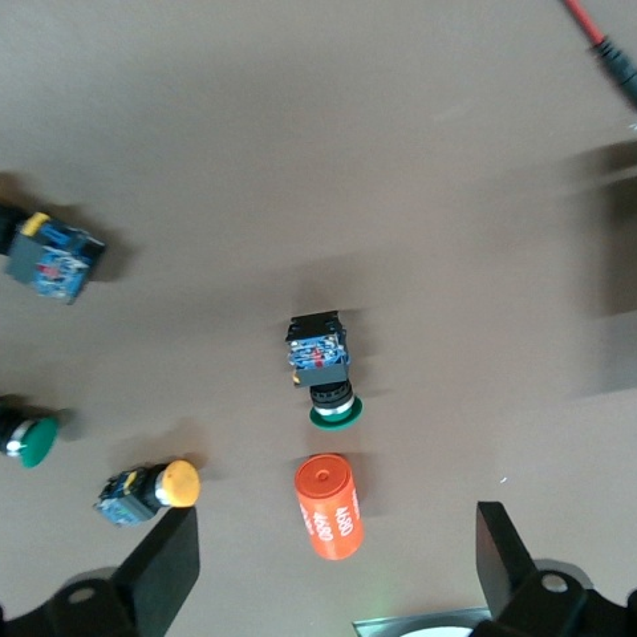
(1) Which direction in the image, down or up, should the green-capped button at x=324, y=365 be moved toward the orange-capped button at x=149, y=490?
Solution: down
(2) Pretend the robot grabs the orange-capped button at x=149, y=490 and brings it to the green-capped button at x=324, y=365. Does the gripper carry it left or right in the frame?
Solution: right
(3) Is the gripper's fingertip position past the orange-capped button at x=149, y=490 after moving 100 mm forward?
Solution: No.
